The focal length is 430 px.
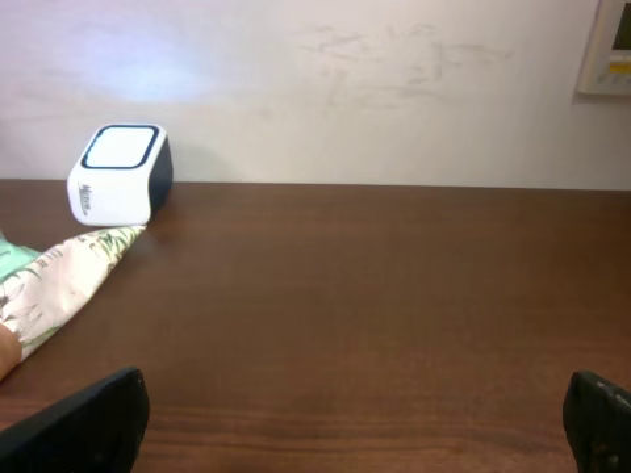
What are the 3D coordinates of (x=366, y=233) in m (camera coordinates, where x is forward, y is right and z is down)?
(0.505, 0.061, -0.004)

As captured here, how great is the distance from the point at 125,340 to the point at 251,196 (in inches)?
11.27

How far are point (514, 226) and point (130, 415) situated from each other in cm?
51.6

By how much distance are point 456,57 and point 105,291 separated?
0.486 meters

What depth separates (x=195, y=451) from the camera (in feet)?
0.878

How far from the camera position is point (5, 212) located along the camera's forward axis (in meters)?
0.554

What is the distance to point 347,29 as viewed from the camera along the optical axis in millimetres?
527

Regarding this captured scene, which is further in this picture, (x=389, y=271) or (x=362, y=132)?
(x=362, y=132)

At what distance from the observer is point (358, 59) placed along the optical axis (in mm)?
543

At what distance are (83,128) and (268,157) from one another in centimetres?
25.3

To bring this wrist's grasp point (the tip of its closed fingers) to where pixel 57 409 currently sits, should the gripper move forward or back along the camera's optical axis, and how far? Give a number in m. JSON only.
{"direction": "back", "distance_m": 0.019}

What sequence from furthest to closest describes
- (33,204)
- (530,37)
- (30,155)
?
(30,155) > (33,204) > (530,37)

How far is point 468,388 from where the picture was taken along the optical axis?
30.3 centimetres

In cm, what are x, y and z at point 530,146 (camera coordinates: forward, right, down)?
(58.5, 30.9, -13.0)

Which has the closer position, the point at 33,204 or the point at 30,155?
the point at 33,204

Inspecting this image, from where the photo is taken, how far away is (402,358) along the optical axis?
0.330m

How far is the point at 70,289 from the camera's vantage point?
0.381 meters

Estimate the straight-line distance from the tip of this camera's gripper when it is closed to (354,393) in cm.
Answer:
22.1

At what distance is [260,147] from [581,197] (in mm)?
473

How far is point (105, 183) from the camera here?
0.495 metres

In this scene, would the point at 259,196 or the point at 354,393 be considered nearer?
the point at 354,393

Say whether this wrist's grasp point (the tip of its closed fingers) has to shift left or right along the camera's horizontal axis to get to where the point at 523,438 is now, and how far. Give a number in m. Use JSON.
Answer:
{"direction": "right", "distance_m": 0.127}

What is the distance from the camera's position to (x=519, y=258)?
1.485 ft

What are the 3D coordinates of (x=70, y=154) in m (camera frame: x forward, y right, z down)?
(0.631, -0.343, -0.116)

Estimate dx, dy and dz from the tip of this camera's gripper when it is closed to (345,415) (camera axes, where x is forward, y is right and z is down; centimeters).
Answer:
(19.1, 1.2, 8.6)

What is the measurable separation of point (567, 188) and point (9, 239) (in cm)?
73.1

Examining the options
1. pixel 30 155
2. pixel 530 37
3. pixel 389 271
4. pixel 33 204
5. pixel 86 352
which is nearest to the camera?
pixel 86 352
